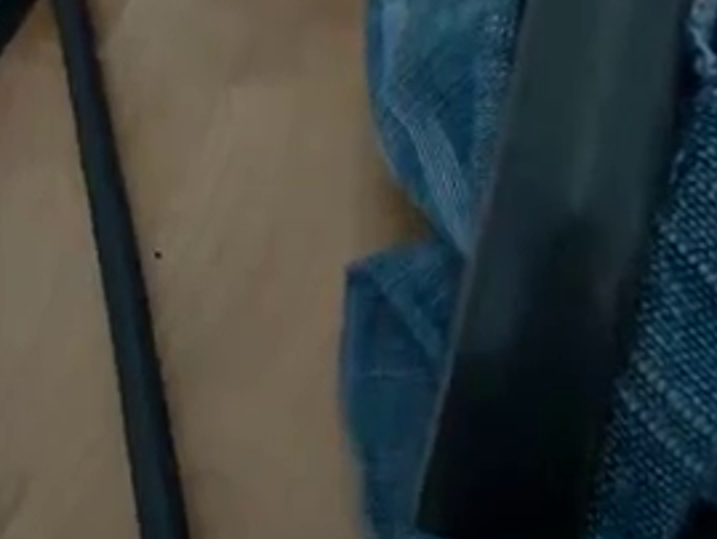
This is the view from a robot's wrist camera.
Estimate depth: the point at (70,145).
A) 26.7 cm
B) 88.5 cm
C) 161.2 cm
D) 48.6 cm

A)

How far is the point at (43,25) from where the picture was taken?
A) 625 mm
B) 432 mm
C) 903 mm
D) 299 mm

D)

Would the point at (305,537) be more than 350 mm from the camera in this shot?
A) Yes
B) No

B)

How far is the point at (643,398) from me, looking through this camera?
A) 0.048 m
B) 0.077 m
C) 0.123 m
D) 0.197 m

B)

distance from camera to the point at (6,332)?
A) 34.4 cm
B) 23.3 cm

B)

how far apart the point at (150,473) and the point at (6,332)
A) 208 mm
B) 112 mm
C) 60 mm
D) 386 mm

C)

